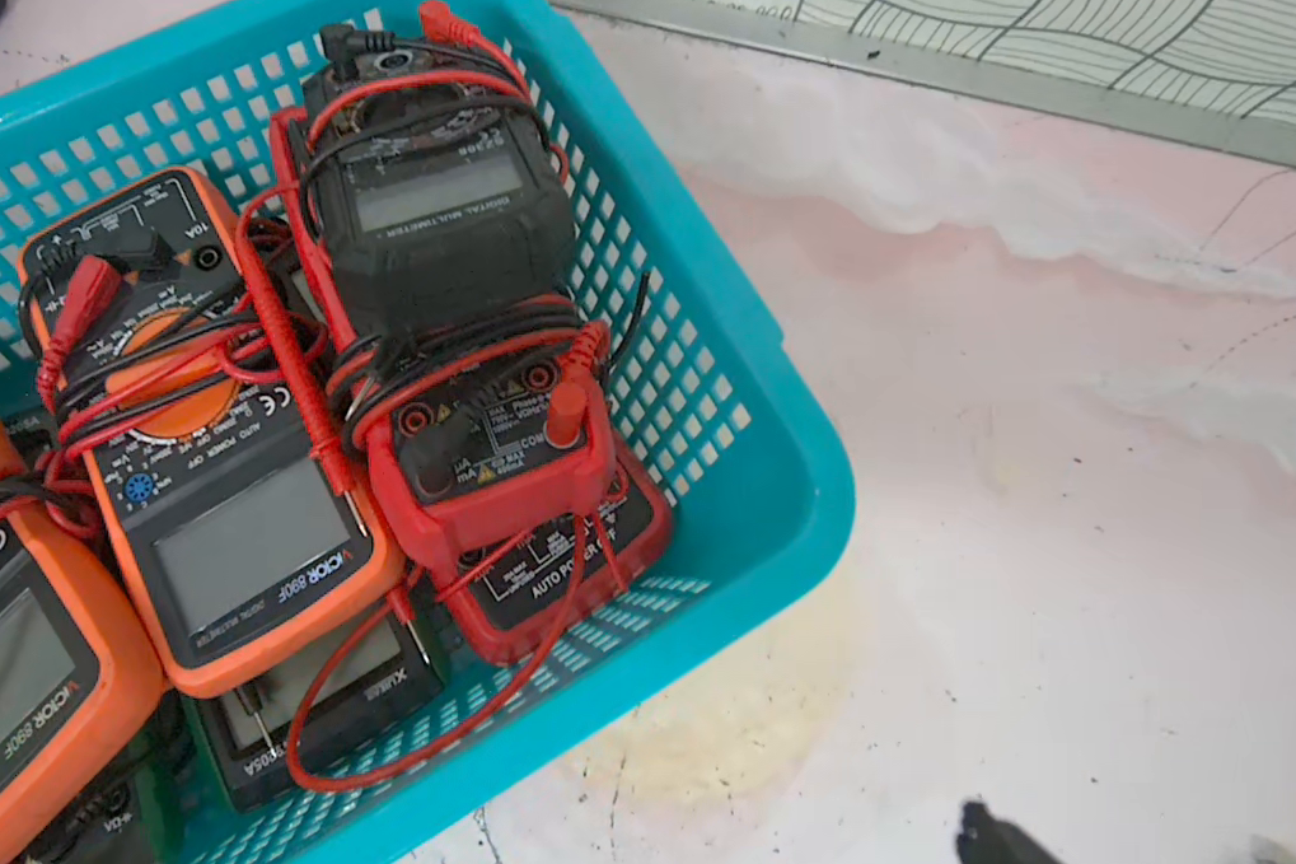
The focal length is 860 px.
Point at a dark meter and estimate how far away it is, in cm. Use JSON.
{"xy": [435, 191], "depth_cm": 23.5}
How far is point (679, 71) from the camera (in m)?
0.433
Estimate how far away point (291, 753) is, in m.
0.266
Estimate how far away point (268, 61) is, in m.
0.324
